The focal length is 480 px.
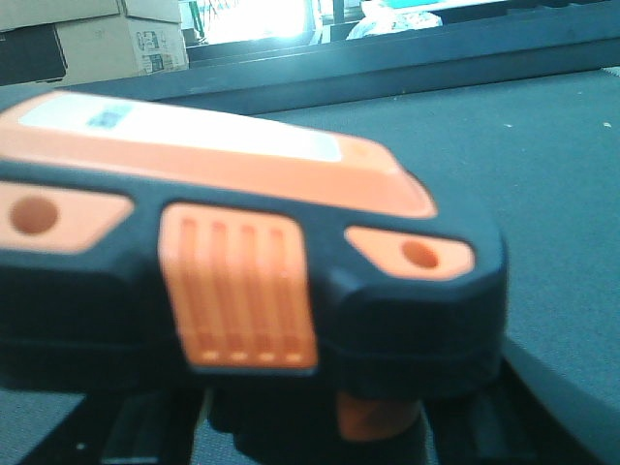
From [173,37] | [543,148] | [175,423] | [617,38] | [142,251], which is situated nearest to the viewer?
[142,251]

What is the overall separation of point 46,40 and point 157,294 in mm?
818

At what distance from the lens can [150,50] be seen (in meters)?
0.81

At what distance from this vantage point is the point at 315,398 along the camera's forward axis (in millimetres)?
84

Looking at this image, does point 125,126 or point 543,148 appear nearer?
point 125,126

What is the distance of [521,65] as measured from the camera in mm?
687

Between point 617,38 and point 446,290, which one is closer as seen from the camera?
point 446,290

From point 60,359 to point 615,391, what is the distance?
25.7 centimetres

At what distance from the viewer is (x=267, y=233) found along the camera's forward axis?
66mm

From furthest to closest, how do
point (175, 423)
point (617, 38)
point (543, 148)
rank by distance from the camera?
point (617, 38) > point (543, 148) > point (175, 423)

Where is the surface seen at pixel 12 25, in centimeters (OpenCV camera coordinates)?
(-44.5, -28.4, 71.8)

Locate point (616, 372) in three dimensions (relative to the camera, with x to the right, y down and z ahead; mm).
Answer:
(155, 79, 244)

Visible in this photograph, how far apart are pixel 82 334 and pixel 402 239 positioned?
0.04m

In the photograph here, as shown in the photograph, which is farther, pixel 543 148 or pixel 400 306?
pixel 543 148

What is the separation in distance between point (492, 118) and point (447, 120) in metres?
0.05

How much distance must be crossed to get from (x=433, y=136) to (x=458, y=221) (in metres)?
0.51

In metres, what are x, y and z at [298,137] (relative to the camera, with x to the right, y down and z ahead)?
(-0.002, -0.015, 0.091)

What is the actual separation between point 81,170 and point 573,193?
0.42m

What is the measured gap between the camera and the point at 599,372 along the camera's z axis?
24.5 centimetres

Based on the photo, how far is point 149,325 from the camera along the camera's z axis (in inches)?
2.48

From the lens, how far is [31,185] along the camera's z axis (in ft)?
0.21

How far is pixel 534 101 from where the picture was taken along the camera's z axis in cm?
60.9

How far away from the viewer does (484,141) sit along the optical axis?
522 millimetres
